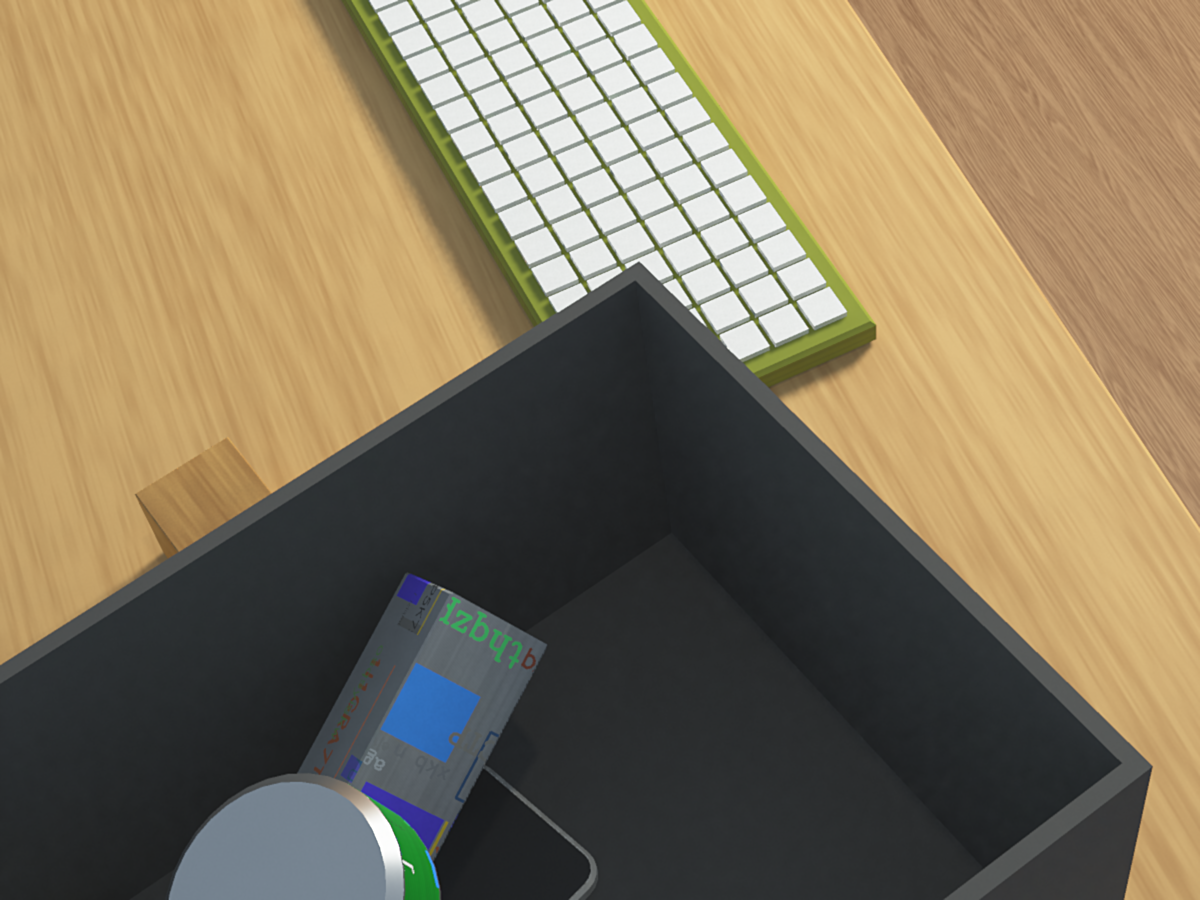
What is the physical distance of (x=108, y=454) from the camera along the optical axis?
99.3cm

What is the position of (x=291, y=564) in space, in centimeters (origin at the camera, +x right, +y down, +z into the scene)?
(-10.8, 4.0, 78.5)

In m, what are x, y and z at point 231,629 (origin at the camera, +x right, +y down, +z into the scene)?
(-0.130, 0.063, 0.788)

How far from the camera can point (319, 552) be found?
0.790 metres

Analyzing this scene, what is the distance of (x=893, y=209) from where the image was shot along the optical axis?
3.370 ft

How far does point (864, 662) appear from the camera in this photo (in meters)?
0.819

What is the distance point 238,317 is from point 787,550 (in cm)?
33.0

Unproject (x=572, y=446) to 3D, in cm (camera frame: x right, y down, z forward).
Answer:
(-1.0, -0.1, 84.5)

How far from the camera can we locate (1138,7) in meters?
2.245

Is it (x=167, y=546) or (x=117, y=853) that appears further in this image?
(x=167, y=546)

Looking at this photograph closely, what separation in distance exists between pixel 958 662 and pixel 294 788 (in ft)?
0.725

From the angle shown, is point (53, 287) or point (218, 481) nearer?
point (218, 481)

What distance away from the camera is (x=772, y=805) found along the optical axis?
0.859 m

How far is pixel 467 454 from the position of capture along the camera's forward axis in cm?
80.6

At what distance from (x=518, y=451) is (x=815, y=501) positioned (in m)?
0.120

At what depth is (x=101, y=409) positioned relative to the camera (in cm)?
100.8

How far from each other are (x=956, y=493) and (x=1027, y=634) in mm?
73

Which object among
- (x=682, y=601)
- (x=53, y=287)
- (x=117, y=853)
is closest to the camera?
(x=117, y=853)

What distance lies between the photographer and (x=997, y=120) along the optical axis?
7.144 ft

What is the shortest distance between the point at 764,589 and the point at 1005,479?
0.430ft

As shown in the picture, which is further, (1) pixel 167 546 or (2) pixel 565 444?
(1) pixel 167 546

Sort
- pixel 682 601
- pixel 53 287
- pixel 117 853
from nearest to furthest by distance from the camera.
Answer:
pixel 117 853 → pixel 682 601 → pixel 53 287

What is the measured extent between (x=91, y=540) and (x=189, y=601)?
0.220 metres
